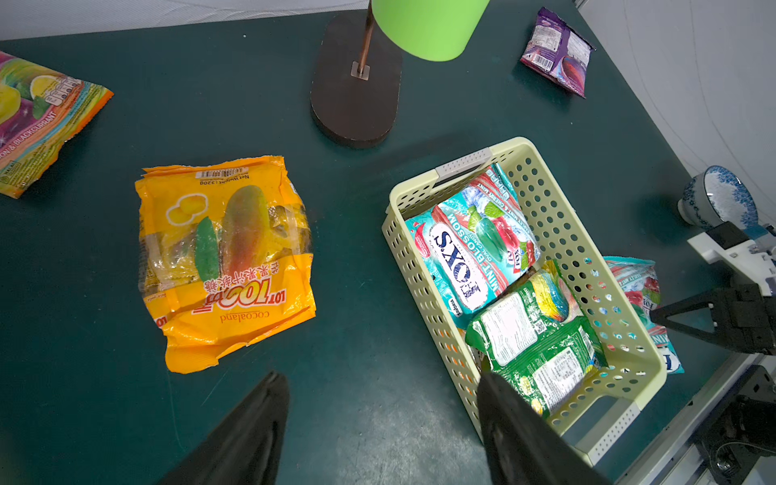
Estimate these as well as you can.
1. Which way should the gripper drift, right or left, to steer clear of the orange bag located at 224,228? Return JSON.
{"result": "right"}
2. Say the orange bag located at 224,228 is blown leftward. Does it drift toward the edge or the middle of the image? Return JSON.
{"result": "the edge"}
3. Suppose the basket located at 631,379 gets nudged to the right in the picture; would it end up more centred? Return JSON.
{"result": "no"}
